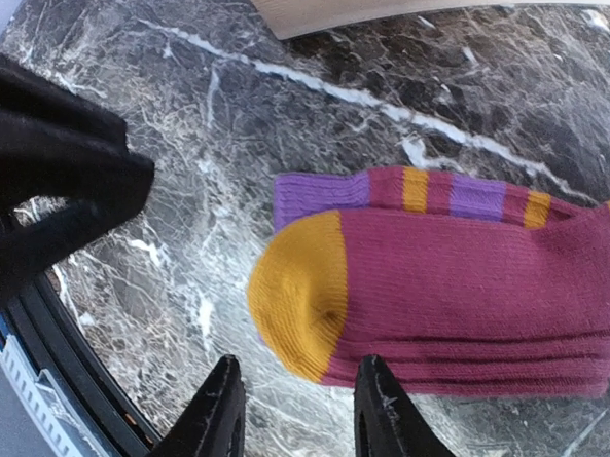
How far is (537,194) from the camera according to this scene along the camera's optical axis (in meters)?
0.121

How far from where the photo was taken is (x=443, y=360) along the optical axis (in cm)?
11.5

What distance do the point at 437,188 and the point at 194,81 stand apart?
13.5cm

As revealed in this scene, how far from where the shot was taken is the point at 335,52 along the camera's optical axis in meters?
0.153

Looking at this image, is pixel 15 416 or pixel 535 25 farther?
pixel 15 416

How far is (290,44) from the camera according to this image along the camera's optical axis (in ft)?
0.522

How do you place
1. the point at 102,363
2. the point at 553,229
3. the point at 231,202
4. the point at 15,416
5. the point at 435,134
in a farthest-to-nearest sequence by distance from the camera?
the point at 15,416 > the point at 102,363 > the point at 231,202 > the point at 435,134 > the point at 553,229

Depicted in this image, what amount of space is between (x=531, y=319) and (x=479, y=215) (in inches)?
1.78

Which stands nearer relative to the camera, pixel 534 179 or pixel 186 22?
pixel 534 179

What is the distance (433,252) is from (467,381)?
50mm

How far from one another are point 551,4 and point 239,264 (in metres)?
0.206

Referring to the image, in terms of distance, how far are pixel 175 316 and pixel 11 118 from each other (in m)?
0.143

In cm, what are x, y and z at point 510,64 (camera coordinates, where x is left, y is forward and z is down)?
(-9.4, 13.0, -7.5)

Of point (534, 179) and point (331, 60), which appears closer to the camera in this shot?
point (534, 179)

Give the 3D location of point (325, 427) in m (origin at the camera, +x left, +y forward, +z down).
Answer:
(-0.010, 0.145, 0.092)

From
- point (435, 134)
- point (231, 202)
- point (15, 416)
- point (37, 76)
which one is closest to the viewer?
point (37, 76)

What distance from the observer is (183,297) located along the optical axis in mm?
168

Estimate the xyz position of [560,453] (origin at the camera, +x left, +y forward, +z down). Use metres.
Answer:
(-0.122, 0.113, 0.105)

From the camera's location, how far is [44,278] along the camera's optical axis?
20.1cm

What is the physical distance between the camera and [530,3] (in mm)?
126

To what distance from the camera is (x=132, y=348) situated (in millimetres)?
176

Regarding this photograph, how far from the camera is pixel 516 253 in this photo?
112 millimetres

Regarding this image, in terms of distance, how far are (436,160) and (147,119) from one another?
0.154 metres
